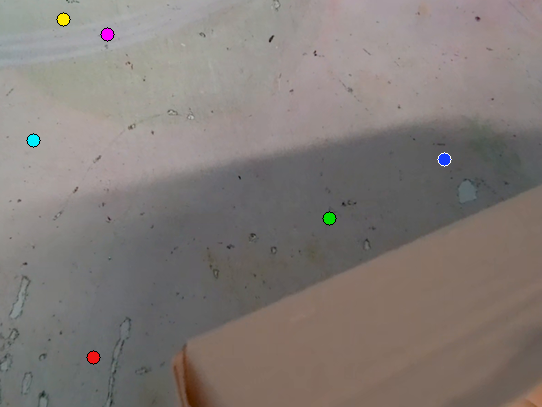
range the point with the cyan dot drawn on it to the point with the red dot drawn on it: 10.0 centimeters
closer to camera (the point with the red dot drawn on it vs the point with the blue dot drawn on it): the point with the red dot drawn on it
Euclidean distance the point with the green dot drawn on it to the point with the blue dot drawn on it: 7.2 centimeters
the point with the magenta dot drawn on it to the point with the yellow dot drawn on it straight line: 2.5 centimeters
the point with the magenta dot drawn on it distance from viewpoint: 23.7 centimeters
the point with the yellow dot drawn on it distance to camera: 23.4 centimeters
